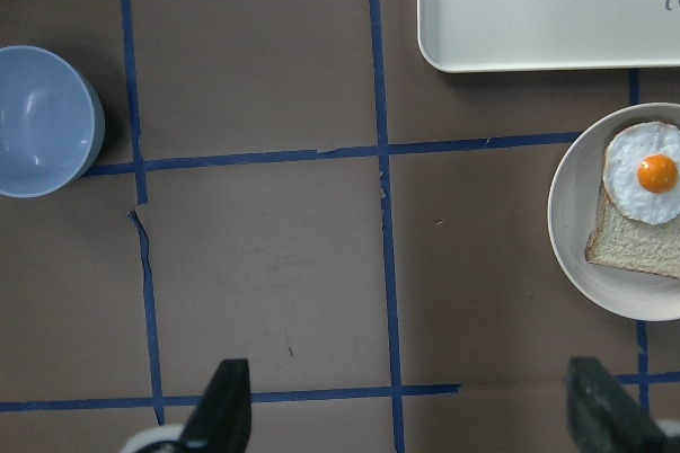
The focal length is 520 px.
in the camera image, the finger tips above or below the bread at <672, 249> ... below
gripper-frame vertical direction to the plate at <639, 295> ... down
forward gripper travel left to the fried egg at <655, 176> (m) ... 0.309
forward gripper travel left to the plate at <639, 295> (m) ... 0.326
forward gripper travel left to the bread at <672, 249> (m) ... 0.320
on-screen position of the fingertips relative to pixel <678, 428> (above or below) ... above
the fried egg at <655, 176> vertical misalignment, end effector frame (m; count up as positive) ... 0.030
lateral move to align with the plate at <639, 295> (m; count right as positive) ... 0.245
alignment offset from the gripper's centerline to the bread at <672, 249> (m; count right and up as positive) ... 0.269, -0.039
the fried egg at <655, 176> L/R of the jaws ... right
